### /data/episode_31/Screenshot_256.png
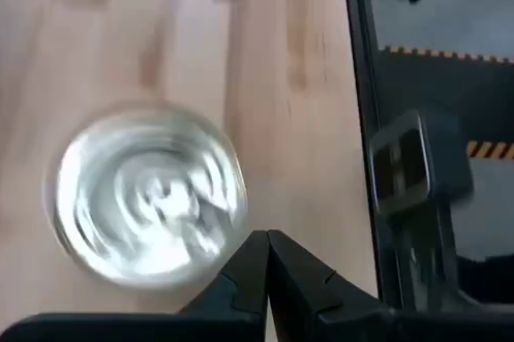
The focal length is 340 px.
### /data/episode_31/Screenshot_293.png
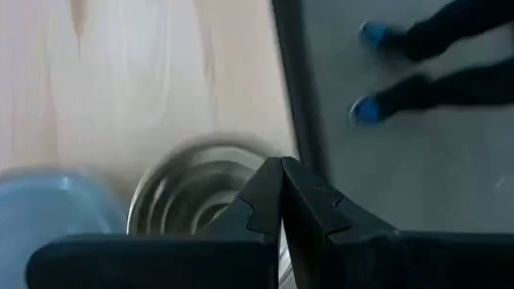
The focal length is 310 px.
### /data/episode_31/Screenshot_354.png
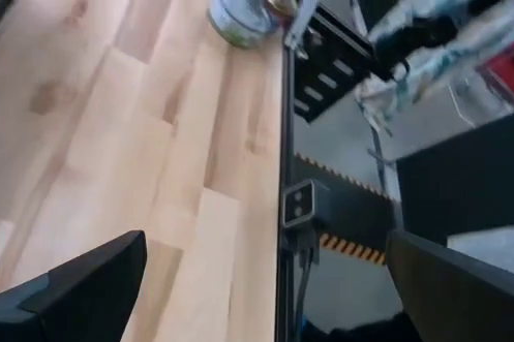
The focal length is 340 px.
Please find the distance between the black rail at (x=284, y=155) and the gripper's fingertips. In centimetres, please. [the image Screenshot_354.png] 32.1
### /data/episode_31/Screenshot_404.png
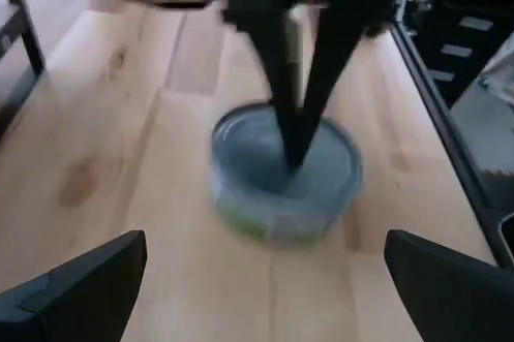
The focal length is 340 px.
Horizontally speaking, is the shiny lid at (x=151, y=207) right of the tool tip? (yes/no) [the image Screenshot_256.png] No.
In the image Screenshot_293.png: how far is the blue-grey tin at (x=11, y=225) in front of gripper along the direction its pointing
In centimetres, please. 1.5
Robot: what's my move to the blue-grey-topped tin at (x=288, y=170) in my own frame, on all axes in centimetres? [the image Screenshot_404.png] 1.6 right, 0.3 up, 7.7 forward
